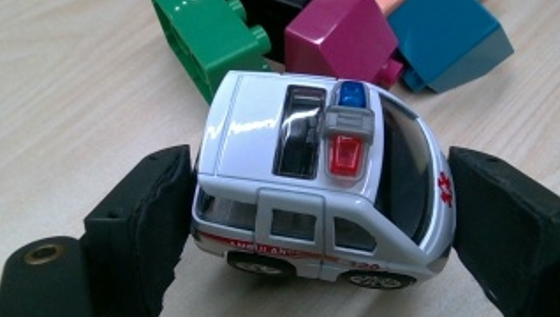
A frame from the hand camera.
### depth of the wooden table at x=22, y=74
0.156m

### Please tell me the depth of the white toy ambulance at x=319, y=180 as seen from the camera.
0.072m

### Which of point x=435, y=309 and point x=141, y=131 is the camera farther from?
Point x=141, y=131

